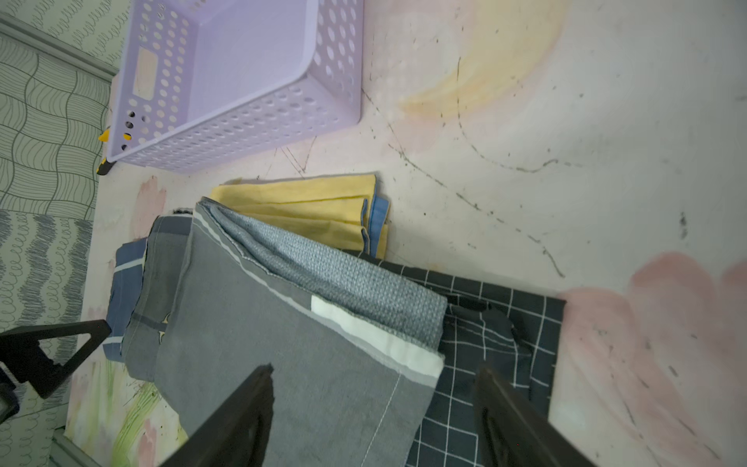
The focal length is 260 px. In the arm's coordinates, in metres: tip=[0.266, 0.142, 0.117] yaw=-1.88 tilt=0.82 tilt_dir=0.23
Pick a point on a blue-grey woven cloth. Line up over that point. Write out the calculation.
Blue-grey woven cloth: at (343, 278)
Spot straight below the gripper: (421, 349)
Error right in the picture ≈ -0.055 m
Error up in the picture ≈ 0.037 m
Picture right, in the arm's axes = (cos(yaw), sin(yaw)) = (cos(-1.88), sin(-1.88)) = (-0.304, -0.953)
Picture up, in the arm's axes = (-sin(yaw), cos(yaw)) = (0.953, -0.304)
Move = error right × picture right + error up × picture up = -0.055 × (-0.304, -0.953) + 0.037 × (0.953, -0.304) = (0.052, 0.041) m
New position = tip + move = (0.266, 0.142) + (0.052, 0.041) = (0.318, 0.183) m
Distance to move = √(0.052² + 0.041²) = 0.066 m
Already lined up (within 0.02 m)? 0.066 ≥ 0.02, so no
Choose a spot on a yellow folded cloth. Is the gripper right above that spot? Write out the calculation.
Yellow folded cloth: at (304, 201)
Spot straight below the gripper: (421, 349)
Error right in the picture ≈ -0.125 m
Error up in the picture ≈ 0.107 m
Picture right, in the arm's axes = (cos(yaw), sin(yaw)) = (cos(-1.88), sin(-1.88)) = (-0.304, -0.953)
Picture up, in the arm's axes = (-sin(yaw), cos(yaw)) = (0.953, -0.304)
Move = error right × picture right + error up × picture up = -0.125 × (-0.304, -0.953) + 0.107 × (0.953, -0.304) = (0.140, 0.087) m
New position = tip + move = (0.266, 0.142) + (0.140, 0.087) = (0.406, 0.229) m
Distance to move = √(0.140² + 0.087²) = 0.165 m
Lined up (within 0.02 m)? 0.165 ≥ 0.02, so no
